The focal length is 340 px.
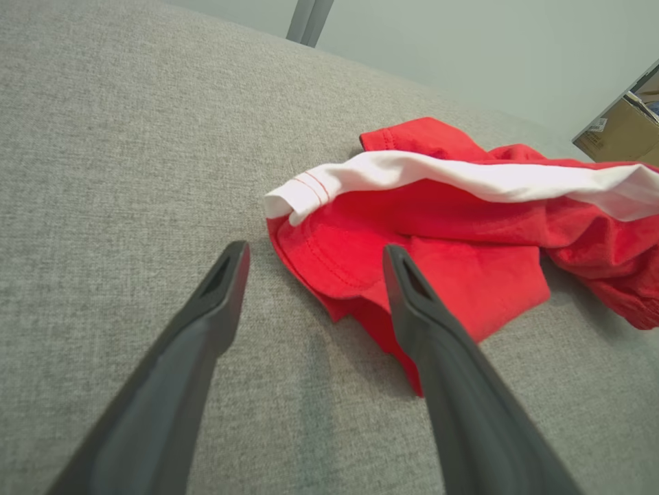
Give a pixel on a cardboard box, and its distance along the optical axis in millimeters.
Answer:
(634, 133), 946 millimeters

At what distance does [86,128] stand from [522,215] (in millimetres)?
218

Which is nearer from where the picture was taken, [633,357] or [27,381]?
[27,381]

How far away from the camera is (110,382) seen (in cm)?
9.3

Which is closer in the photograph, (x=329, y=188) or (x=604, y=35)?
(x=329, y=188)

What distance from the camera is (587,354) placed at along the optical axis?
0.207 m

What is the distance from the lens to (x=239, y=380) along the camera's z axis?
11.0cm

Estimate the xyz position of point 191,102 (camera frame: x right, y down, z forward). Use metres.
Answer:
(-0.075, -0.079, 0.176)

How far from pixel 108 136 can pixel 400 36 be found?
669 mm

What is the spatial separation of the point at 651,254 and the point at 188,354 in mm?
262

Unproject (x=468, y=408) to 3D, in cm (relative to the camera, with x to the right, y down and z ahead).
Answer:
(2.6, 3.0, 6.4)

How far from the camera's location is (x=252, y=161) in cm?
16.8

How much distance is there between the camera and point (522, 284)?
183 mm

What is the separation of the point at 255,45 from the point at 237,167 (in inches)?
6.05

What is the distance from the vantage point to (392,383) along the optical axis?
5.24 inches

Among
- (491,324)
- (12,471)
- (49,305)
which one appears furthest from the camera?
(491,324)

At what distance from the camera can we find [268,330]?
123mm

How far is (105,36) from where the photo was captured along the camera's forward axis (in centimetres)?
17.9
